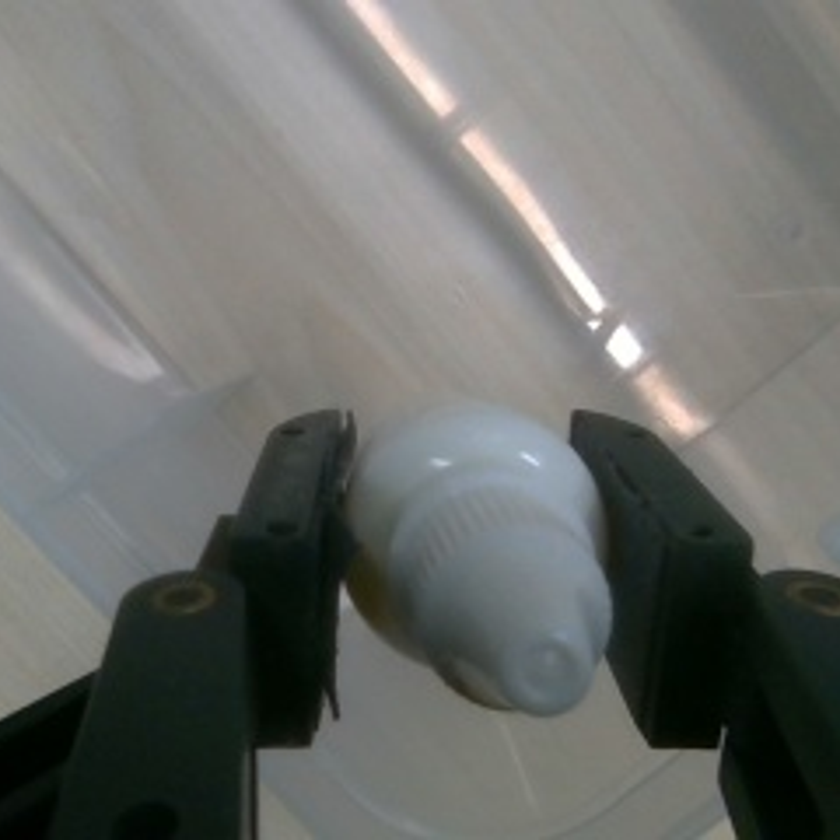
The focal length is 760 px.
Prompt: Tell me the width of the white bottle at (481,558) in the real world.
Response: ~0.028 metres.

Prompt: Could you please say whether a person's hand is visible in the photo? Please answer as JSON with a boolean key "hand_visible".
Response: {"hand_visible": false}

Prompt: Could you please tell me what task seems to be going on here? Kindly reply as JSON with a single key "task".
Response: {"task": "holding a small white bottle in the gripper over a clear plastic container"}

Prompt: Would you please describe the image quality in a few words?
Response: Slightly blurry, with bright reflections

